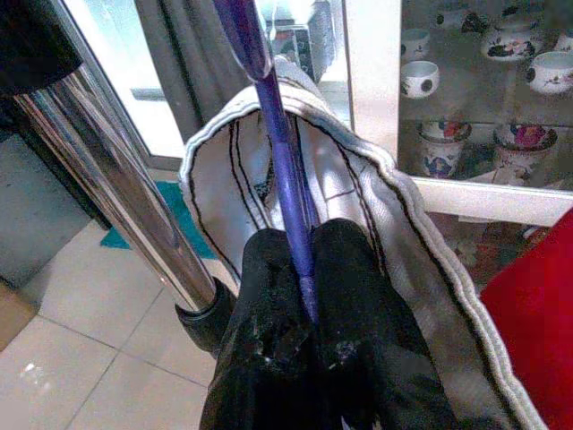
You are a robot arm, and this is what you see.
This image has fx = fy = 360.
1. Measure how far the point at <431, 285> and the point at <312, 212> are from each other.
[A] 3.0 centimeters
[B] 4.8 centimeters
[C] 7.7 centimeters
[B] 4.8 centimeters
2. Which of the point at <479, 146> and the point at <378, 314> is the camera farther from?
[A] the point at <378, 314>
[B] the point at <479, 146>
[B] the point at <479, 146>
3. Depth-wise, which is further back, the point at <312, 212> or the point at <431, 285>?
[A] the point at <431, 285>
[B] the point at <312, 212>
[B] the point at <312, 212>
4. In terms of depth, which comes first from the camera: the point at <363, 218> or the point at <374, 62>?
[A] the point at <363, 218>
[B] the point at <374, 62>
[A] the point at <363, 218>
